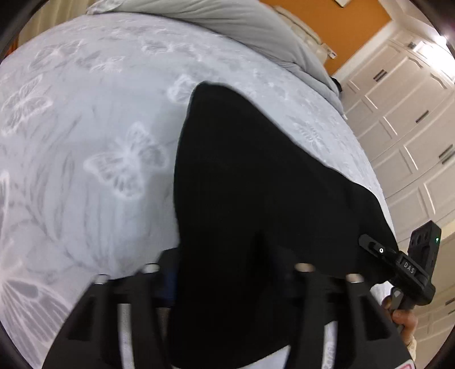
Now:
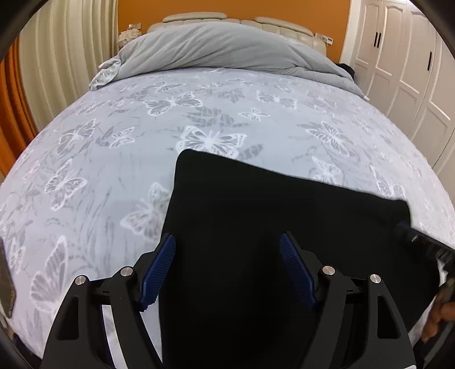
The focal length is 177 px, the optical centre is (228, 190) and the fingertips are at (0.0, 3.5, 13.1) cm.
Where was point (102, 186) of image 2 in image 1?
[70, 111]
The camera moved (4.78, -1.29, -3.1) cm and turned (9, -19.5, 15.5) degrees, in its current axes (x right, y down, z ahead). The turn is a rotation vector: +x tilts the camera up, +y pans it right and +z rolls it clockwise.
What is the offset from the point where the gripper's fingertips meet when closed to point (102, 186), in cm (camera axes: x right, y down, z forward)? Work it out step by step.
In image 1: (70, 111)
Lens distortion: too large to triangulate
Estimated depth ≈ 20.2 cm
Right of the camera ≈ -17.7 cm
Down from the camera ≈ -0.6 cm
Offset = (right, down, depth) - fingertips = (-17.7, -0.6, 20.2) - (0.0, 3.5, 13.1) = (-17.7, -4.1, 7.1) cm
Would closing now pinch that exact spot? no
